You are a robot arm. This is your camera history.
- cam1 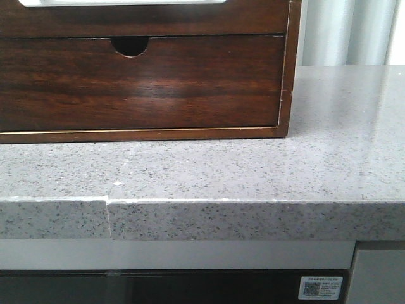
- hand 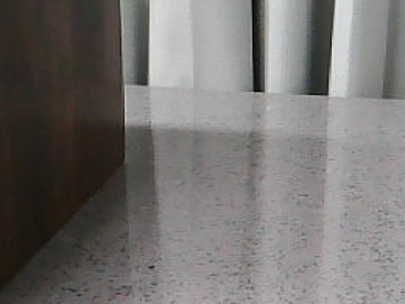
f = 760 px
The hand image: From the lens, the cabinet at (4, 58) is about 348 millimetres away.
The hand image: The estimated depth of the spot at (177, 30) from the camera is 757 millimetres.
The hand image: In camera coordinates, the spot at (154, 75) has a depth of 783 millimetres.
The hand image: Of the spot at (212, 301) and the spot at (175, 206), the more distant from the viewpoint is the spot at (175, 206).
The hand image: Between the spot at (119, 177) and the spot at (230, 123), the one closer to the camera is the spot at (119, 177).
